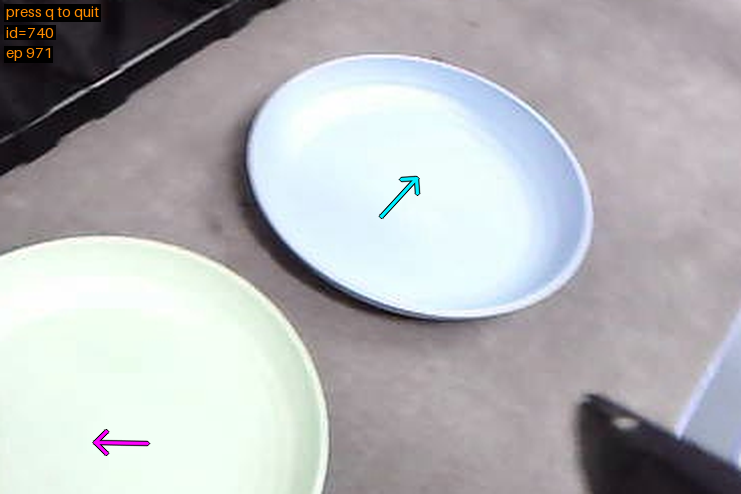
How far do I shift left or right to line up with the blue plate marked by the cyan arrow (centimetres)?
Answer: Right 7.9 cm.
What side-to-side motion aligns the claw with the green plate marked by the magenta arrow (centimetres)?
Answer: Left 8.6 cm.
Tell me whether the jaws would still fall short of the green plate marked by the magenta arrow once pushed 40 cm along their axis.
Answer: No.
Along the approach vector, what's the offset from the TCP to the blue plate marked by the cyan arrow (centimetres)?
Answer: 41.8 cm.
